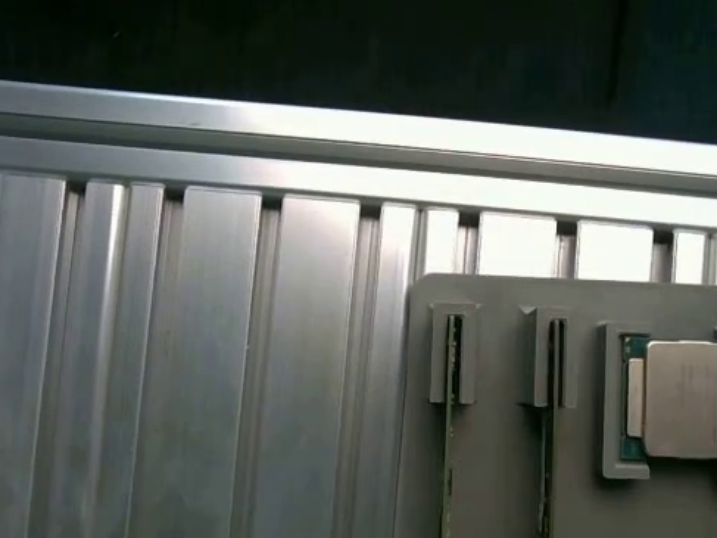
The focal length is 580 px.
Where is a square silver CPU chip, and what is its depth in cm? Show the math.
Pixel: (695, 379)
Edges: (694, 342), (694, 459)
Apparent size = 459 - 342 = 117 px
True size ≈ 4.3 cm
Depth = focal length * true size / apparent size = 580 * 4.3 / 117 = 21.3 cm
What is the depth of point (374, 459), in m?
0.229
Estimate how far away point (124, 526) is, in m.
0.226
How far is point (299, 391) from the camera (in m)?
0.230
